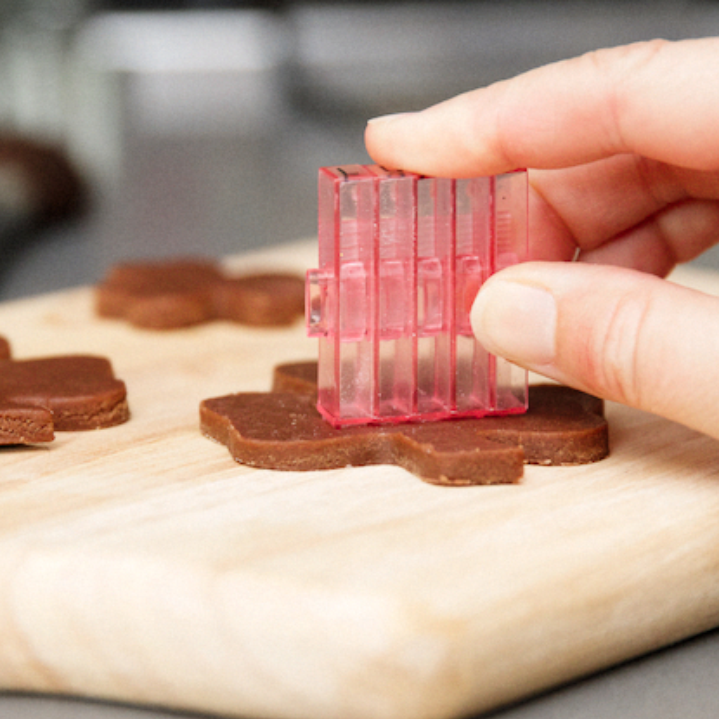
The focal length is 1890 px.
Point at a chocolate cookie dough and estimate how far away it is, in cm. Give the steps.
Position in the image: (404, 446)
Edges: (200, 421), (608, 446)
Span in pixels = √((608 − 200)² + (446 − 421)²) = 409 px
Actual span ≈ 6.2 cm
Distance = focal length × actual span ÷ span in pixels = 1890 × 6.2 ÷ 409 = 28.7 cm
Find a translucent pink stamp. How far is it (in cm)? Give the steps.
Position in the image: (411, 293)
Edges: (397, 421), (421, 179)
Span in pixels = √((421 − 397)² + (421 − 179)²) = 243 px
Actual span ≈ 3.8 cm
Distance = focal length × actual span ÷ span in pixels = 1890 × 3.8 ÷ 243 = 29.6 cm
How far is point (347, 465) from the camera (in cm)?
28.7
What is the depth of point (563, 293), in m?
0.272
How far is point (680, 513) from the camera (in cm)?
26.9
